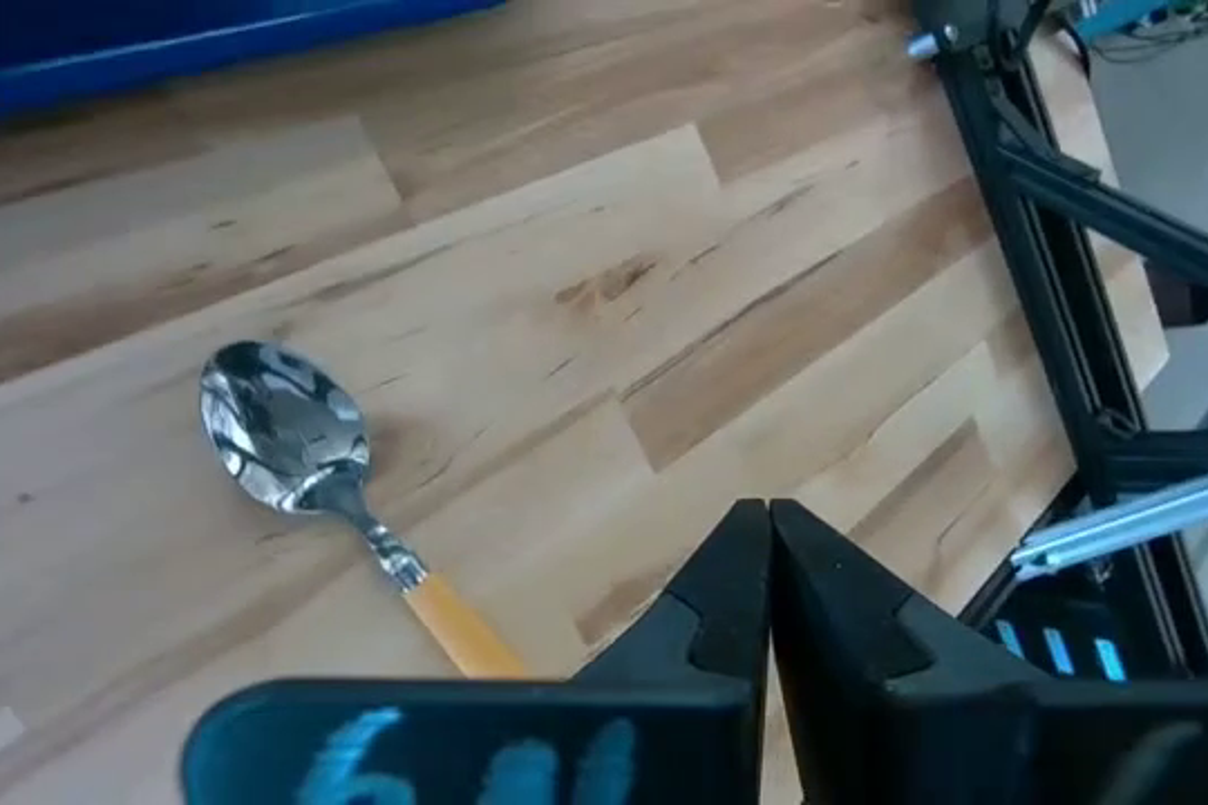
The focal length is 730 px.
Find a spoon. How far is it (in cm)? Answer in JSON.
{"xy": [282, 417], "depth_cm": 22.8}
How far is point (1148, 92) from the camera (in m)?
2.478
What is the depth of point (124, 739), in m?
0.212
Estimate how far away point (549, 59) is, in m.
0.305
